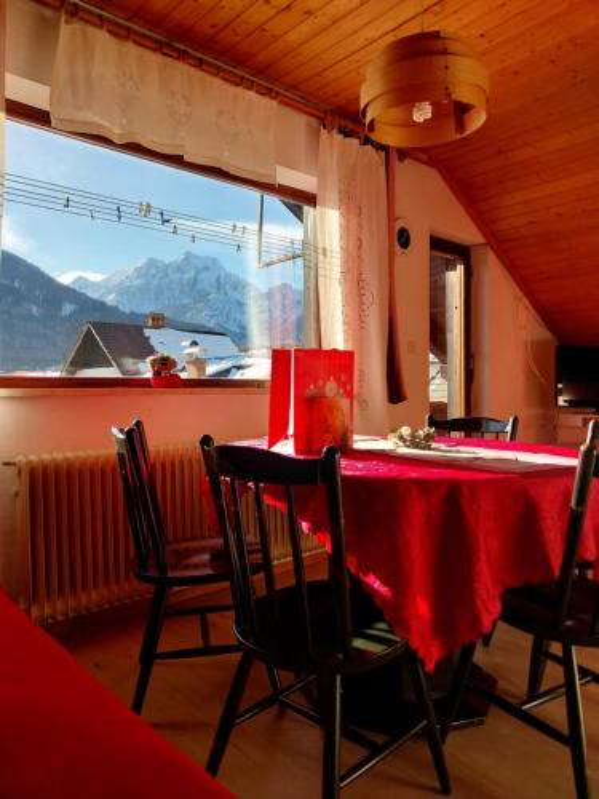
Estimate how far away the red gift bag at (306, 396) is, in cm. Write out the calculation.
Edges: (309, 348), (310, 455)
Real span ≈ 34.9 cm
Span in the image = √((310 - 309)² + (455 - 348)²) = 107 px
Focal length ≈ 590 px
Depth = focal length · real span / span in the image = 590 · 34.9 / 107 = 192.4 cm
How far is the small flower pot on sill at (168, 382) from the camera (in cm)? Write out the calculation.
Edges: (150, 382), (182, 380)
Real span ≈ 15.3 cm
Span in the image = √((182 - 150)² + (382 - 380)²) = 32 px
Depth = focal length · real span / span in the image = 590 · 15.3 / 32 = 282.1 cm
